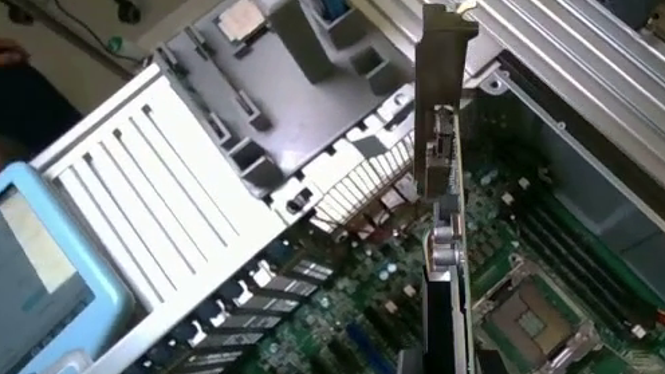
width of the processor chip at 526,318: 5.6 centimetres
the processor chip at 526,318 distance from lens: 43.9 centimetres
